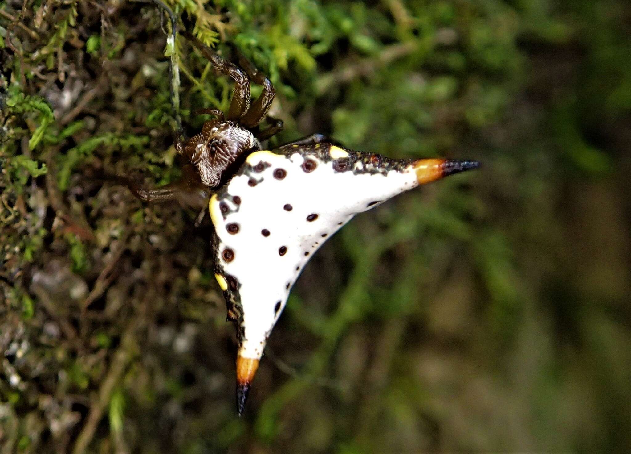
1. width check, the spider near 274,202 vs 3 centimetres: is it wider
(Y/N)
N.
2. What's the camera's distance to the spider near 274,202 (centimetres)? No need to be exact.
The spider near 274,202 sits about 3 centimetres away.
